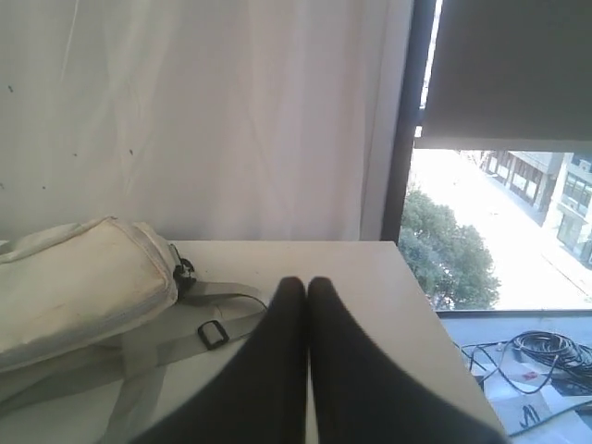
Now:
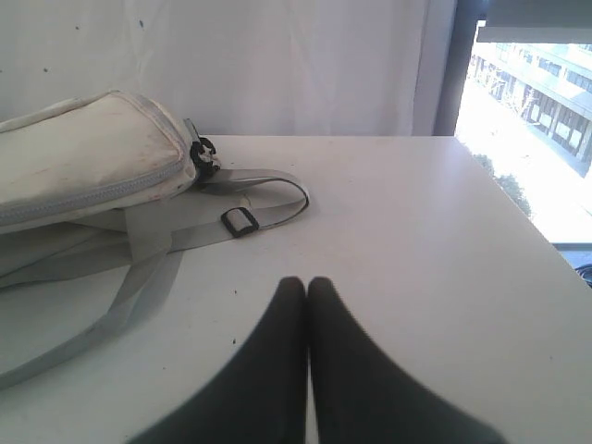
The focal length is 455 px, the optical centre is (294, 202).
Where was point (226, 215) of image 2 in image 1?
[201, 328]
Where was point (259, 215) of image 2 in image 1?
[229, 327]
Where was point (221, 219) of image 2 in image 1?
[198, 332]
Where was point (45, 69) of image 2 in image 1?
[44, 187]
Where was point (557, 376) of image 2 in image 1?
out of view
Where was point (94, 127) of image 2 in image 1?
[95, 257]
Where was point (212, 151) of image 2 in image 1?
[190, 269]
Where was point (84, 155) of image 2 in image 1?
[90, 289]
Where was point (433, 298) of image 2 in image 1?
hidden
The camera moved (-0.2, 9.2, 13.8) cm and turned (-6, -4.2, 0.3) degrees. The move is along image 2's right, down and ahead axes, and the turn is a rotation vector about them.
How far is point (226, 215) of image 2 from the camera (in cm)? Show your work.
Same point in image 1: (201, 328)
Lens distortion: small
With the camera's turn undone = (201, 328) rotated by (6, 4.2, -0.3) degrees = (238, 277)
Disparity in y = 277 − 215 = 62 px
Pixels from centre = 277 − 202 = 75 px
Depth = (focal length × move down − pixels from centre × move ahead) ÷ disparity = (455 × 9.2 − 75 × 13.8) ÷ 62 = (4186 − 1035) ÷ 62 = 3151 ÷ 62 = 50.8 cm
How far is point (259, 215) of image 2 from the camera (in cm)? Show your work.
Same point in image 1: (229, 327)
Lens distortion: small
With the camera's turn undone = (229, 327) rotated by (6, 4.2, -0.3) degrees = (264, 276)
Disparity in y = 276 − 215 = 61 px
Pixels from centre = 276 − 202 = 74 px
Depth = (focal length × move down − pixels from centre × move ahead) ÷ disparity = (455 × 9.2 − 74 × 13.8) ÷ 61 = (4186 − 1021.2) ÷ 61 = 3164.8 ÷ 61 = 51.9 cm
